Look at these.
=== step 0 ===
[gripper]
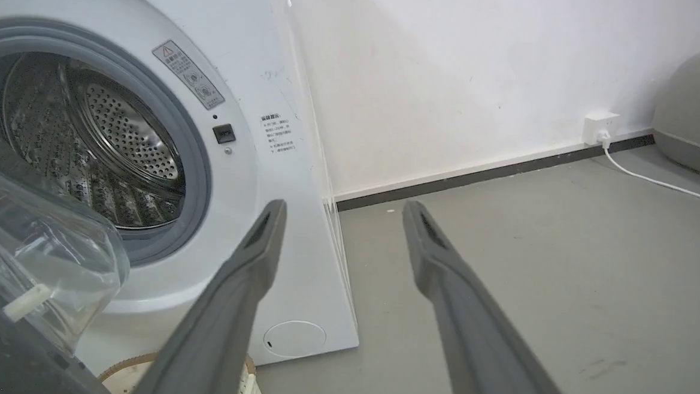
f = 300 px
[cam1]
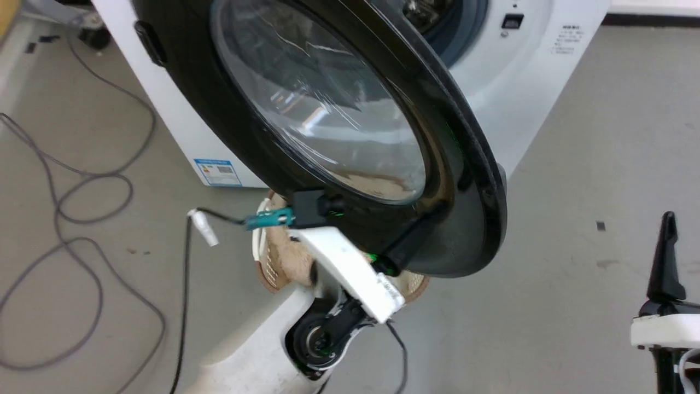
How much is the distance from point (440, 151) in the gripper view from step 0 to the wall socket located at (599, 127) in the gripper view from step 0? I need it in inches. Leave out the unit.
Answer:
20.5
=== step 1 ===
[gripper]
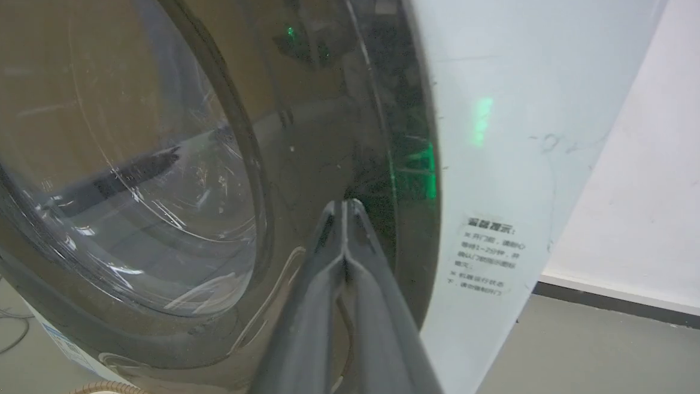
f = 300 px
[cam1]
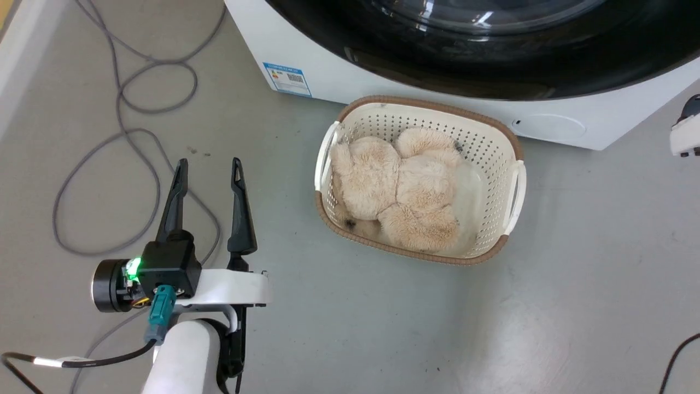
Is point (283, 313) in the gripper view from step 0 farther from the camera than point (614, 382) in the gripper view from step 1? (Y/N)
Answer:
N
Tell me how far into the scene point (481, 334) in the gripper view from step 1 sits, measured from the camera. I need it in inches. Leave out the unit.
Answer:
6.8
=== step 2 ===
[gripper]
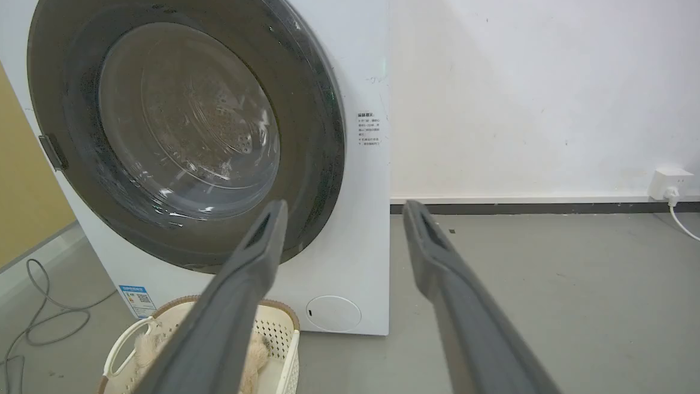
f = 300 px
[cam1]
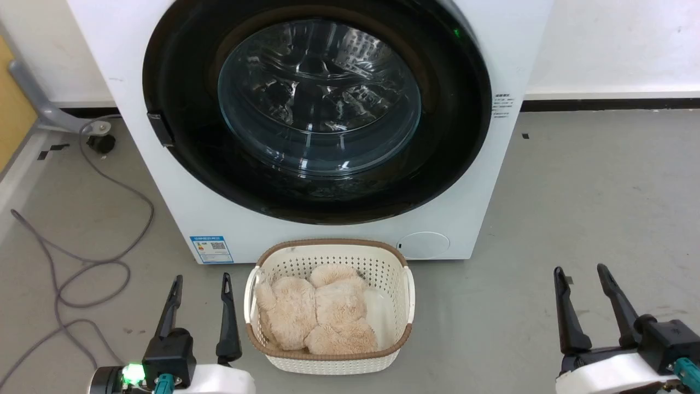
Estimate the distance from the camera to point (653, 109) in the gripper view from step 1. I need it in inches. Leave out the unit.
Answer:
20.5
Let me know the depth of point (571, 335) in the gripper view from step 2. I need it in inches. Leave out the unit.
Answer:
24.9
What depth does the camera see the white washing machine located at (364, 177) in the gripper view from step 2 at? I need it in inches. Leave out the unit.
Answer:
17.6
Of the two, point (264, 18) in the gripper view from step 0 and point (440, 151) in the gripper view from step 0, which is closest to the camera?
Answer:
point (264, 18) in the gripper view from step 0
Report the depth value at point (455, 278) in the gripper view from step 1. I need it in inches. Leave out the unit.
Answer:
6.1
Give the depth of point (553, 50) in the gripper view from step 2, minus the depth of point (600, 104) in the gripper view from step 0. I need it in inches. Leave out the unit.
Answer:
-6.6
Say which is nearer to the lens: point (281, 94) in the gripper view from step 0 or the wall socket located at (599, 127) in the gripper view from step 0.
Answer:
point (281, 94) in the gripper view from step 0
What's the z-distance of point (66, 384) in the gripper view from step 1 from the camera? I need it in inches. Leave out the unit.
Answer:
19.1
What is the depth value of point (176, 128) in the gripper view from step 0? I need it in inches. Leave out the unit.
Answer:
13.5
